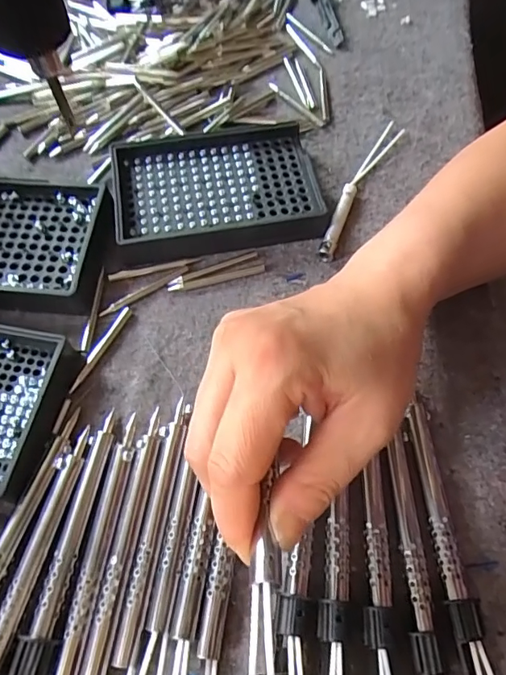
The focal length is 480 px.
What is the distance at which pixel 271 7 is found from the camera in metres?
0.452

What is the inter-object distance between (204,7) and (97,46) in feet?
0.329

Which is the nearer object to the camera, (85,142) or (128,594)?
(128,594)

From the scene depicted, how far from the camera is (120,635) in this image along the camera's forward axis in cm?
21.9

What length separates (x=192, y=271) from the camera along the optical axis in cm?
31.7

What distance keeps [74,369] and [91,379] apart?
0.011 meters

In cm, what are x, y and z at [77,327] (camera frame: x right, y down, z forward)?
(-10.9, -0.6, 29.9)

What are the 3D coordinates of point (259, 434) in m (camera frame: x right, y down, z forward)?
(0.002, 0.034, 0.167)

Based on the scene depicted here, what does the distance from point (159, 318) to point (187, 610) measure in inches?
6.43

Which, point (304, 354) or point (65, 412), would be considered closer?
point (304, 354)

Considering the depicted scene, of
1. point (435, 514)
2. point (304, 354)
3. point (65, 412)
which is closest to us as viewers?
point (304, 354)

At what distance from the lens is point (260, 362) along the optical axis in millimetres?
169

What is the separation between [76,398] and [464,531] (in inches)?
8.81

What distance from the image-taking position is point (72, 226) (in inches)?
12.58

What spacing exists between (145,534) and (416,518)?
0.136 meters

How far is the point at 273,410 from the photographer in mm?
168

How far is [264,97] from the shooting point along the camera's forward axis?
1.284 ft

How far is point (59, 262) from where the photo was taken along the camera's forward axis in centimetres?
30.6

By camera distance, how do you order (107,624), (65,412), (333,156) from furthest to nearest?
(333,156) → (65,412) → (107,624)

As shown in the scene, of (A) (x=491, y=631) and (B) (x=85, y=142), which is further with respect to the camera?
(B) (x=85, y=142)

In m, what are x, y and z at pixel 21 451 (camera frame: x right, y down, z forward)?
(-0.124, 0.061, 0.256)

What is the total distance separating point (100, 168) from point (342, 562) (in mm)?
300

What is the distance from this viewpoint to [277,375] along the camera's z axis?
0.168 meters
